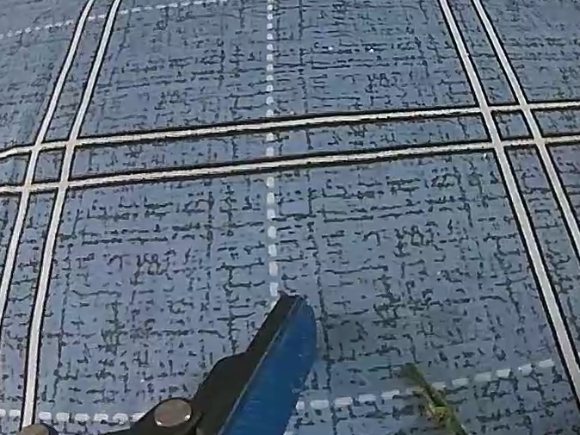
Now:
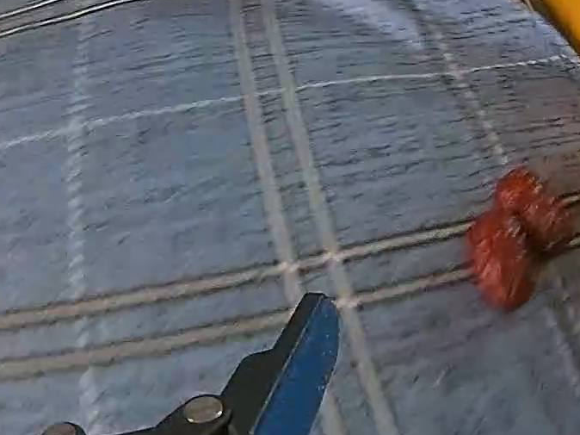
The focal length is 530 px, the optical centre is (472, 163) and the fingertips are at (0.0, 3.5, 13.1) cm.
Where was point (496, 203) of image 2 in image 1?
out of view
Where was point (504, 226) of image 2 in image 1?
out of view
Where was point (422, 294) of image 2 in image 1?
out of view
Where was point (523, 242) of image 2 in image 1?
out of view
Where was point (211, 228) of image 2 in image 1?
[410, 76]
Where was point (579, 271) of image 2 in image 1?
out of view
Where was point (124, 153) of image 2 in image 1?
[319, 17]
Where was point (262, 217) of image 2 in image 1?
[458, 73]
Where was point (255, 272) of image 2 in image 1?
[455, 110]
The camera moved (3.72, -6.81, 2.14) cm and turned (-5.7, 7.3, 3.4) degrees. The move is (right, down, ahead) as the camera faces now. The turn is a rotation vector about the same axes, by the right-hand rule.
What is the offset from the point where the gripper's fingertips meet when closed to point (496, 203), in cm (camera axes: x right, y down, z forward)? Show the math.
In image 1: out of view, so can't triangulate
Estimated depth ≈ 17.5 cm
Right of the camera = (x − centre x) × depth / focal length = (496 − 472) × 17.5 / 530 = 0.8 cm
Down from the camera = (y − centre y) × depth / focal length = (203 − 163) × 17.5 / 530 = 1.3 cm
From the fingertips = (right, down, depth) − fingertips = (0.8, 1.3, 17.5) − (0.0, 3.5, 13.1) = (0.8, -2.2, 4.4) cm
Would the fingertips close on that exact spot? no
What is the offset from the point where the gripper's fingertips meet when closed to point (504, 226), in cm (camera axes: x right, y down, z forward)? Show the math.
In image 1: out of view, so can't triangulate
Estimated depth ≈ 16.5 cm
Right of the camera = (x − centre x) × depth / focal length = (504 − 472) × 16.5 / 530 = 1.0 cm
Down from the camera = (y − centre y) × depth / focal length = (226 − 163) × 16.5 / 530 = 2.0 cm
From the fingertips = (right, down, depth) − fingertips = (1.0, 2.0, 16.5) − (0.0, 3.5, 13.1) = (1.0, -1.5, 3.4) cm
Would the fingertips close on that exact spot? no
